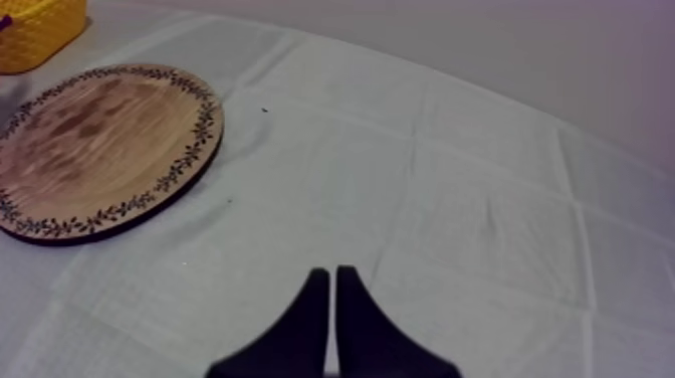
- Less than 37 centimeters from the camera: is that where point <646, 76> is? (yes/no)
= No.
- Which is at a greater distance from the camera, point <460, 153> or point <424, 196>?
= point <460, 153>
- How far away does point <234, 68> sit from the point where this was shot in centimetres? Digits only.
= 47.1
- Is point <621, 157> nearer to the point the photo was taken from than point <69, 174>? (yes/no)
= No.
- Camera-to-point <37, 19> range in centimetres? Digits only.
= 36.7
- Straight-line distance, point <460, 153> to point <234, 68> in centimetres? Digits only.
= 30.2
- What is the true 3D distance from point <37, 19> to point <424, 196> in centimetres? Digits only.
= 55.0
